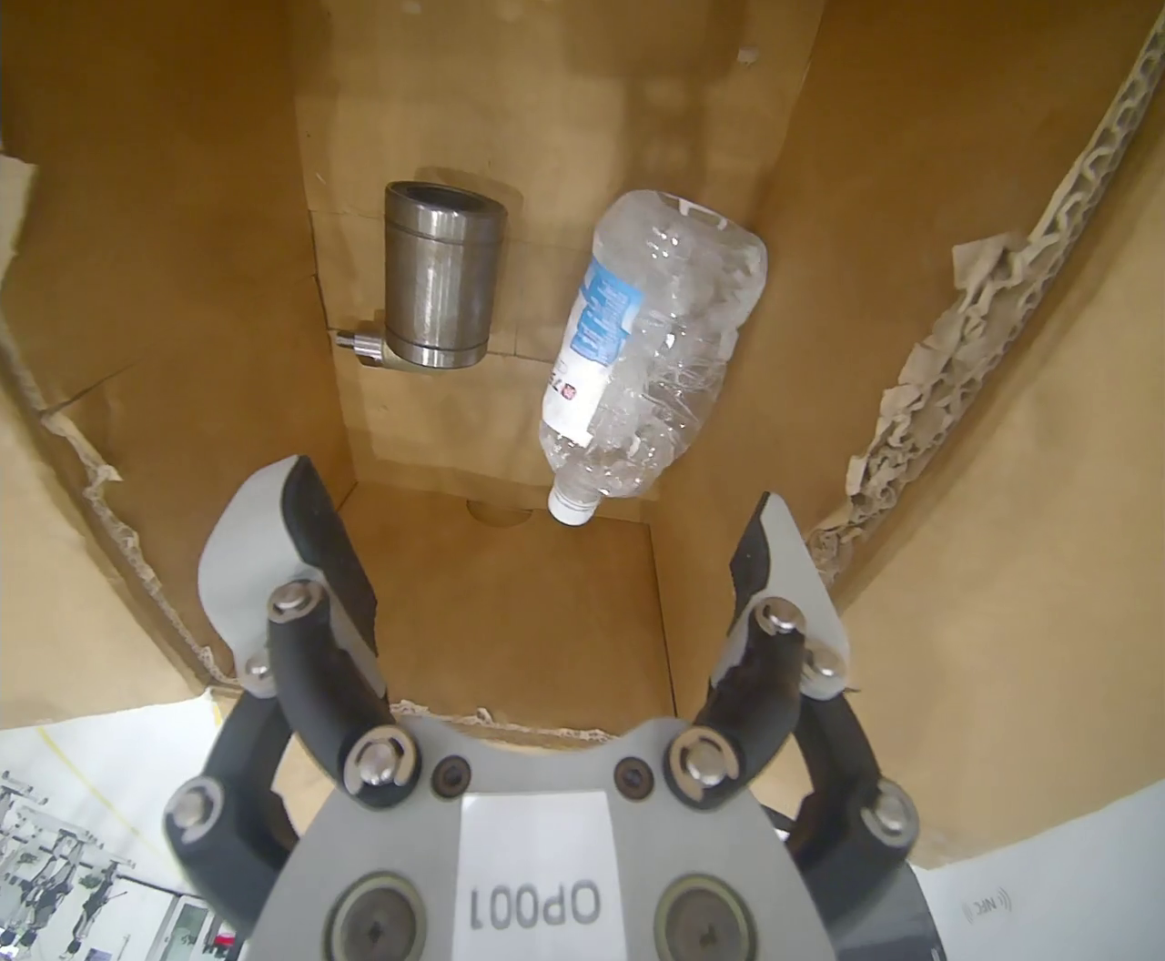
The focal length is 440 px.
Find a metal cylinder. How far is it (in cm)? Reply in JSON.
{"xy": [442, 235], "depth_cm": 17.2}
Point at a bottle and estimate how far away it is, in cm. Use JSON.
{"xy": [673, 281], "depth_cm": 18.5}
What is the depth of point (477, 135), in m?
0.192
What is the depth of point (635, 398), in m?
0.216
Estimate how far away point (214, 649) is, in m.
0.190
